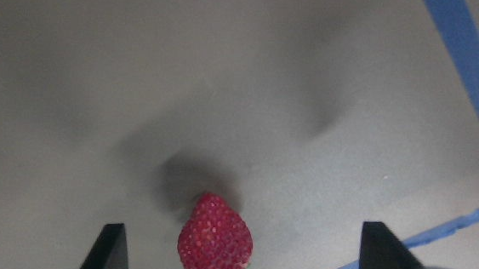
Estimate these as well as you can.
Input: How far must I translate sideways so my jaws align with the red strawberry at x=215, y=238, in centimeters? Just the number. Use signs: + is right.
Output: -1.1
